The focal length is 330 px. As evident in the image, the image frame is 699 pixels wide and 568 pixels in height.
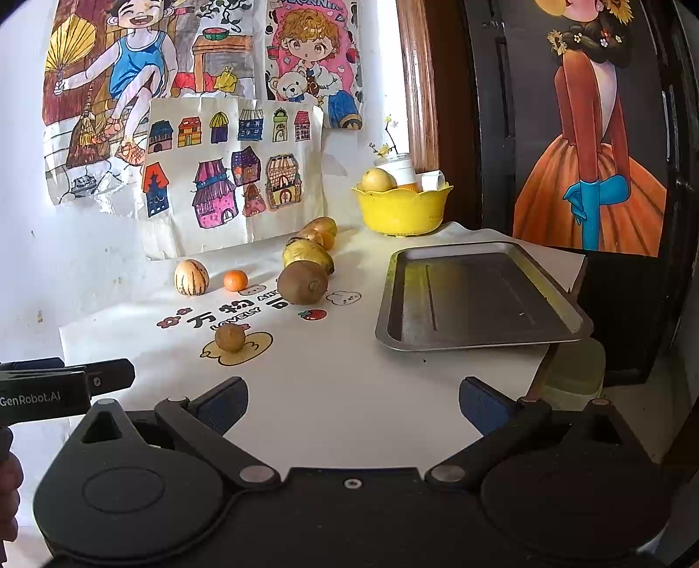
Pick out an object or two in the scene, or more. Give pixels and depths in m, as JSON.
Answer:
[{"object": "white jar", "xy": [400, 168], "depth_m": 0.589}, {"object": "pale fruit", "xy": [377, 180], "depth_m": 0.561}, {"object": "small brown fruit", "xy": [230, 337], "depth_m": 0.280}, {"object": "tray", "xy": [476, 297], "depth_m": 0.352}, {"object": "kiwi", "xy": [302, 283], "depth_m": 0.354}, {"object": "yellow bowl", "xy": [402, 209], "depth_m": 0.583}]

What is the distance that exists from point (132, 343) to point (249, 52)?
50.9 cm

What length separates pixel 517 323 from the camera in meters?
0.288

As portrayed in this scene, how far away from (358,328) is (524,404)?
0.786ft

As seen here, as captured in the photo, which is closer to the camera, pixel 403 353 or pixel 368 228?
pixel 403 353

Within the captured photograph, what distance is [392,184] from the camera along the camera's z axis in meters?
0.583

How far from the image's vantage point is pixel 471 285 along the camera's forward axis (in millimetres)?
384

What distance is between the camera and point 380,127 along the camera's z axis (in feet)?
2.292

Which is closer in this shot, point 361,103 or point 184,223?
point 184,223

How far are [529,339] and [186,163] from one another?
0.508 m

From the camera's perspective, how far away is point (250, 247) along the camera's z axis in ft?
1.813

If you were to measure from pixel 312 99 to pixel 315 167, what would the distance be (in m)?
0.145

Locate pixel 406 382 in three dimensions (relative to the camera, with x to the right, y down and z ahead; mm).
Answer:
(40, 61, 236)

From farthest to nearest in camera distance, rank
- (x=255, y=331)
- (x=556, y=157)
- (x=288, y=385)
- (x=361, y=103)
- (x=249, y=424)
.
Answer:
(x=556, y=157)
(x=361, y=103)
(x=255, y=331)
(x=288, y=385)
(x=249, y=424)

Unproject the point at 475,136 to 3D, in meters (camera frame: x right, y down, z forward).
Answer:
(0.338, -0.453, 0.776)

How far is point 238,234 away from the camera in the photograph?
522mm

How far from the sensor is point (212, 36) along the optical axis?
373 mm

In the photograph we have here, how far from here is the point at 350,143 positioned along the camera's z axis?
0.660 metres
